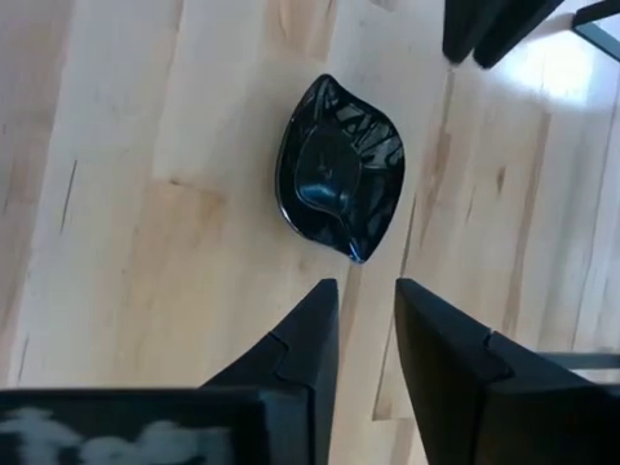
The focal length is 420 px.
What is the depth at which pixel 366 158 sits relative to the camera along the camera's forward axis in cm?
25.4

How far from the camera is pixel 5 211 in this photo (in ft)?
0.658

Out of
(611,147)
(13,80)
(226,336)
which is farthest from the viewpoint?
(611,147)

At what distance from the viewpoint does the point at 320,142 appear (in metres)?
0.243

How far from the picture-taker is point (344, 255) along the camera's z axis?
279 mm

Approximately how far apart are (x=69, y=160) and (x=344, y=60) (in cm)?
16.6

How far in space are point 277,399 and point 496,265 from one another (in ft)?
1.121

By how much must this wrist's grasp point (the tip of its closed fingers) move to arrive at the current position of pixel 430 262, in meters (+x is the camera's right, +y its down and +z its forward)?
(0.074, 0.005, 0.203)

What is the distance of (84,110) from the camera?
0.687 ft

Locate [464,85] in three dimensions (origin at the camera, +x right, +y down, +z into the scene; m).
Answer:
(0.116, -0.110, 0.308)

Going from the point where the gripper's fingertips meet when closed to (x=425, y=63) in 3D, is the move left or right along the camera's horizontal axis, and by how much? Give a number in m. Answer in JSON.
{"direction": "right", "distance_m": 0.065}

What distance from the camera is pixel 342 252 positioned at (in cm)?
25.8

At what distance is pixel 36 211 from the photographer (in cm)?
20.5

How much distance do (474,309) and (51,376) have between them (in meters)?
0.290

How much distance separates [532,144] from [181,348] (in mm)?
315

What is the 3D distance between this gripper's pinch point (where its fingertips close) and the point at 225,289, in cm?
15.5

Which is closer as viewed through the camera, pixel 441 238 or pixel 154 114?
pixel 154 114

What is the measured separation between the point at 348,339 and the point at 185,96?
7.17 inches

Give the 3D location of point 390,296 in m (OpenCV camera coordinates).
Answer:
(0.058, 0.046, 0.298)

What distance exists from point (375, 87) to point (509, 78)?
0.428 feet

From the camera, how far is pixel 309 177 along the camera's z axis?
242mm

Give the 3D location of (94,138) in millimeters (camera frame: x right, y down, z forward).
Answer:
(-105, -46, 212)

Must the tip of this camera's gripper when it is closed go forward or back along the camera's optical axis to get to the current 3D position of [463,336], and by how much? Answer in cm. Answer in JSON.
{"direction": "back", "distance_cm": 3.6}

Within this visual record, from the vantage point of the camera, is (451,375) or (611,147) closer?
(451,375)

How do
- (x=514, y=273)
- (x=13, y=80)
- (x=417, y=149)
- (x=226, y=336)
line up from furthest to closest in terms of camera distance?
(x=514, y=273)
(x=417, y=149)
(x=226, y=336)
(x=13, y=80)

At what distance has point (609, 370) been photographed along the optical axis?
434 millimetres

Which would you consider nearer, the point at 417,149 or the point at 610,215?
the point at 417,149
